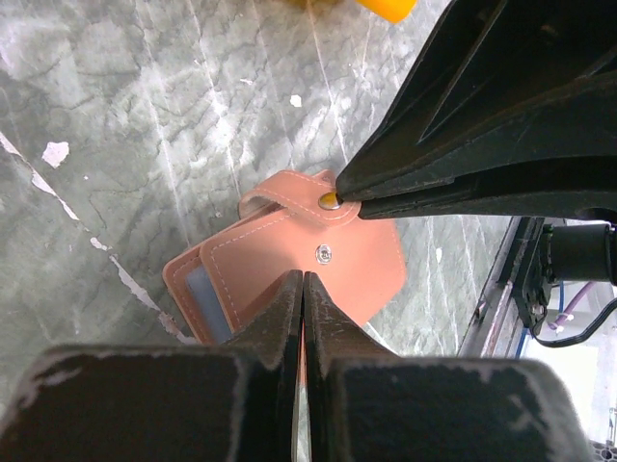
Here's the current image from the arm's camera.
point (120, 305) vs point (541, 285) farther ... point (541, 285)
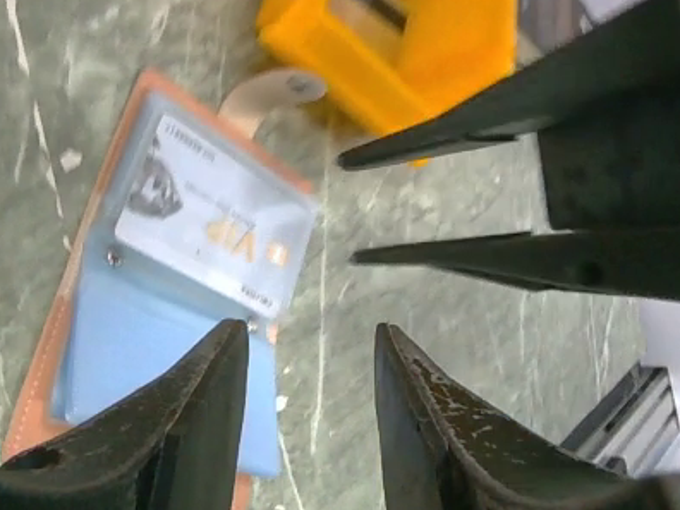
point (627, 368) vs point (215, 19) farther ... point (627, 368)
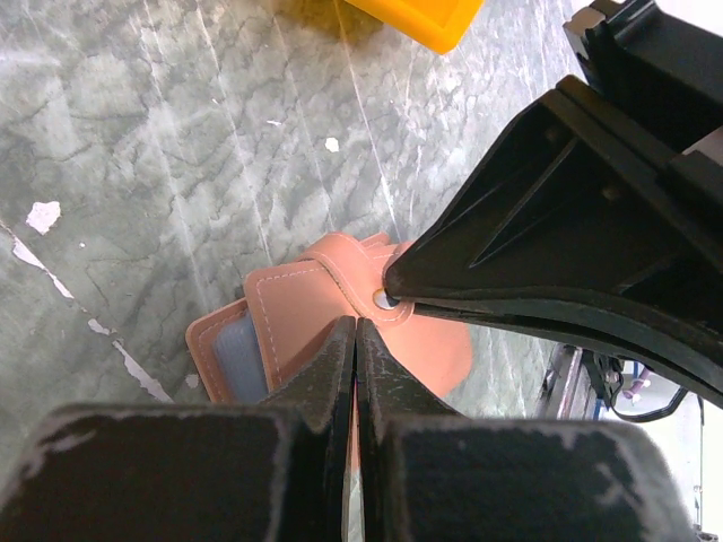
point (540, 29) vs point (650, 217) farther ... point (540, 29)
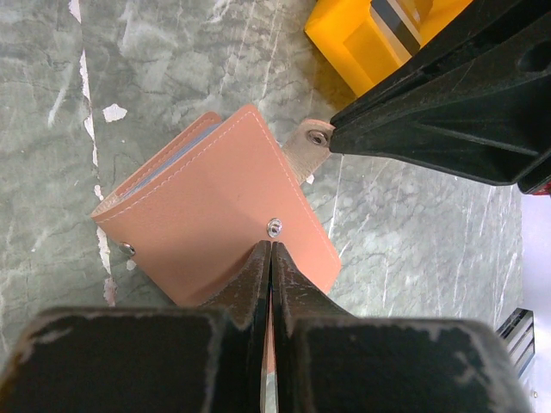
point (132, 20) vs point (362, 167) farther ... point (362, 167)
